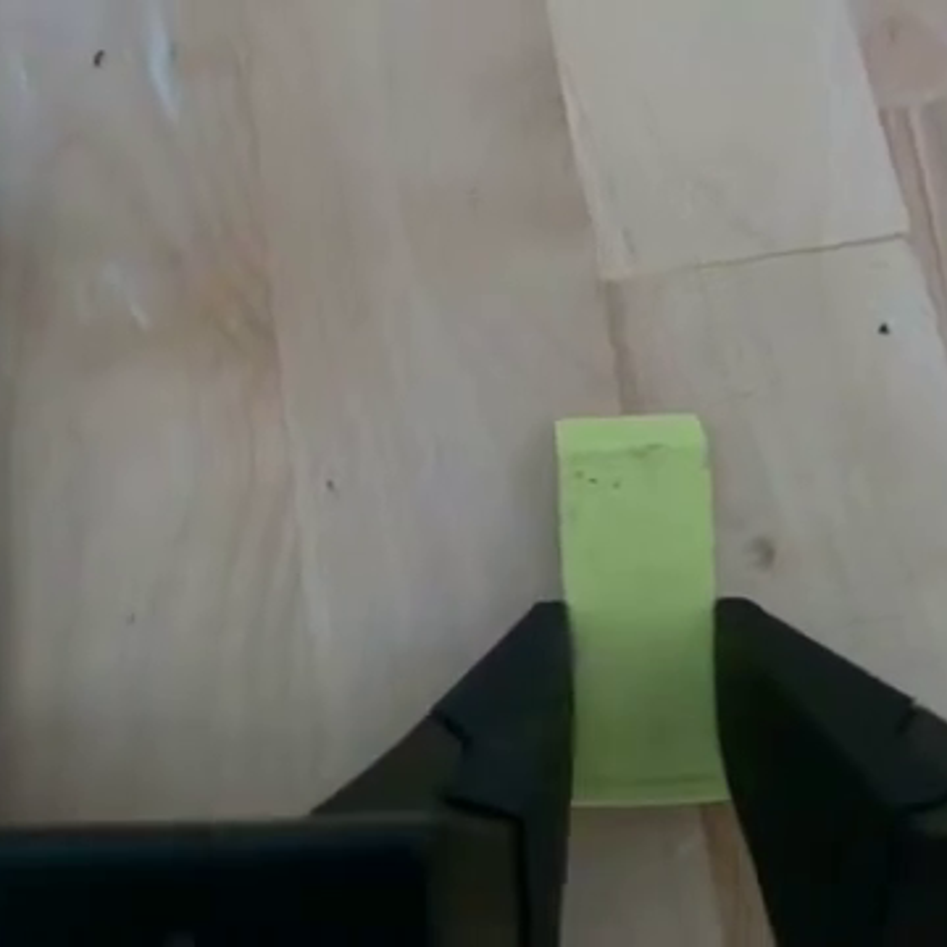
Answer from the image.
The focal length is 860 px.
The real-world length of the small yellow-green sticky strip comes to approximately four centimetres.
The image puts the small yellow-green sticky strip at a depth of ten centimetres.
